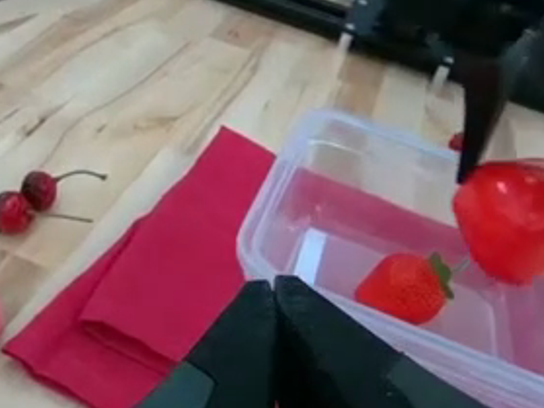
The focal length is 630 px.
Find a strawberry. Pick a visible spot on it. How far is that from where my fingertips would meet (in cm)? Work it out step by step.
Where the fingertips would meet: at (269, 305), depth ≈ 11.0 cm
Strawberry: at (406, 285), depth ≈ 31.4 cm
Ahead = object depth − fingertip depth = 31.4 − 11.0 = 20.4 cm
Right of the fingertips ≈ 8.7 cm
Down from the fingertips ≈ 2.6 cm
Straight-line distance = √(ahead² + right² + down²) = √(20.4² + 8.7² + 2.6²) = 22.3 cm
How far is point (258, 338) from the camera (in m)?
0.080
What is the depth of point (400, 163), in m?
0.384
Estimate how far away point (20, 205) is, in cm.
33.9
